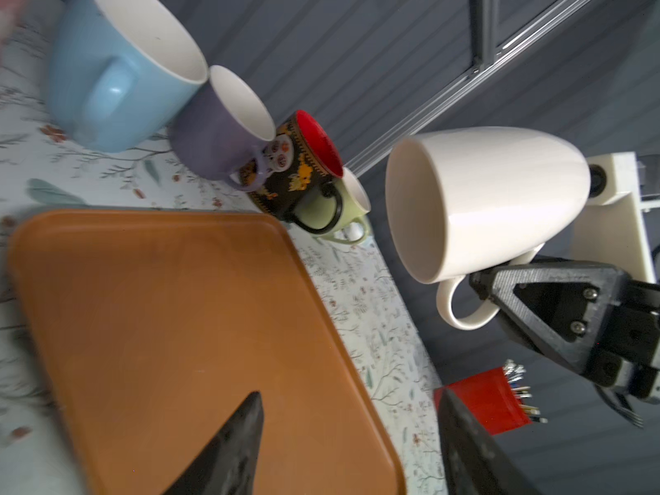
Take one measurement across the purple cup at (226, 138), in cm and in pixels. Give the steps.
Physical span ≈ 11.5 cm
Edges: (201, 176), (256, 95)
Span in pixels = sqrt((256 - 201)^2 + (176 - 95)^2) = 98 px
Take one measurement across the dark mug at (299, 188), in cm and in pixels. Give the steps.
Physical span ≈ 14.3 cm
Edges: (285, 221), (325, 132)
Span in pixels = sqrt((325 - 285)^2 + (221 - 132)^2) = 98 px
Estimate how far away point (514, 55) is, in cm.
65.7
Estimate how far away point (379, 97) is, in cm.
65.2
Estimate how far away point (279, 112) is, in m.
0.564
